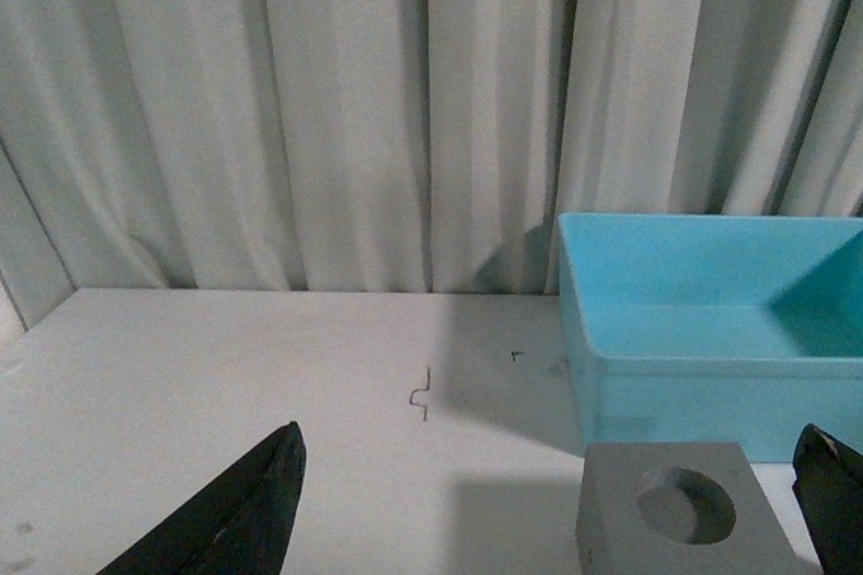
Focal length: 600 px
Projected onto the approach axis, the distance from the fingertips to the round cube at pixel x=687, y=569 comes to 0.101 meters.
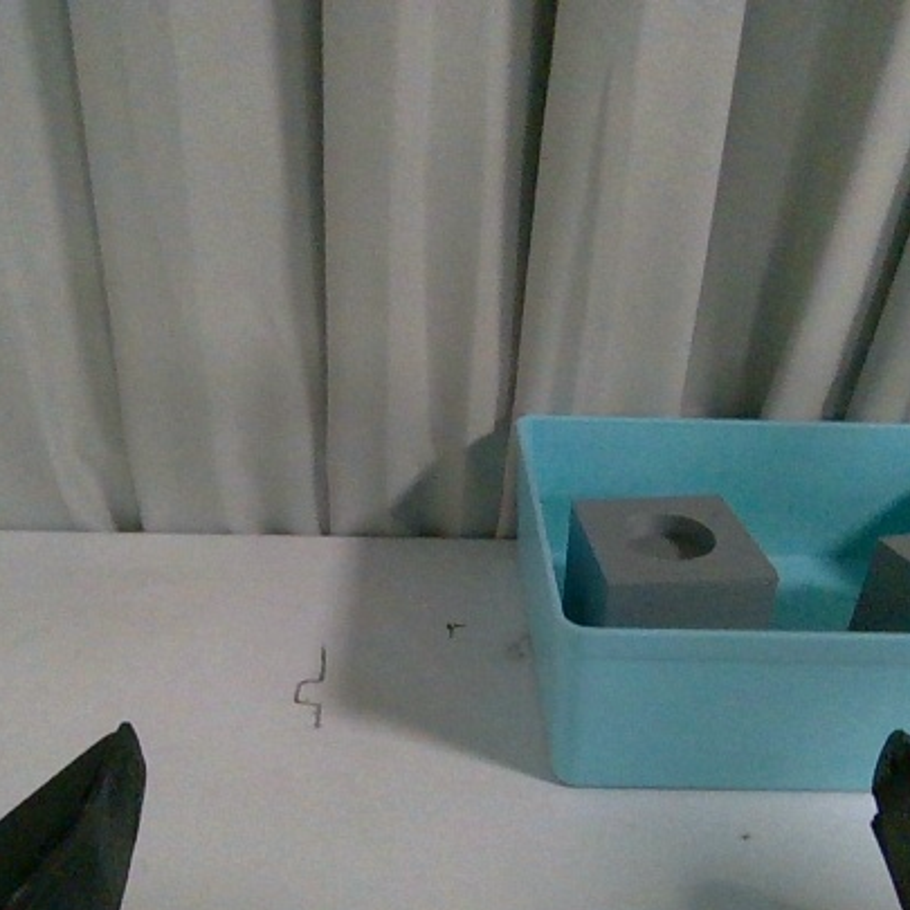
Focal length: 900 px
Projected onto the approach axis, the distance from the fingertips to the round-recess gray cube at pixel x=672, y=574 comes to 0.304 meters.
